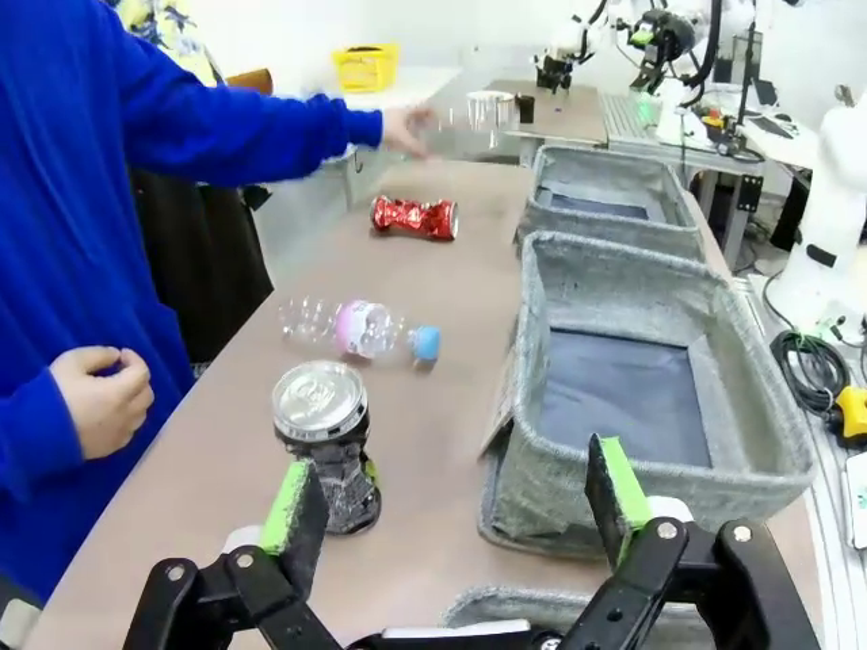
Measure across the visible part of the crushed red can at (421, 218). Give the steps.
Actual size ≈ 12.2 cm
Edges: (371, 215), (456, 221)
Size in the image = √((456 − 371)² + (221 − 215)²) = 85 px
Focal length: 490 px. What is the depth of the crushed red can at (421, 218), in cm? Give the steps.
Depth = focal length × actual size / size in the image = 490 × 12.2 / 85 = 70.3 cm
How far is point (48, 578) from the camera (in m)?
0.307
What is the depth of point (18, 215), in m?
0.274
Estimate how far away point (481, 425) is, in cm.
42.1
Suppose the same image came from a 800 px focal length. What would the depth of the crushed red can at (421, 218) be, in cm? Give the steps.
Depth = focal length × actual size / size in the image = 800 × 12.2 / 85 = 114.8 cm
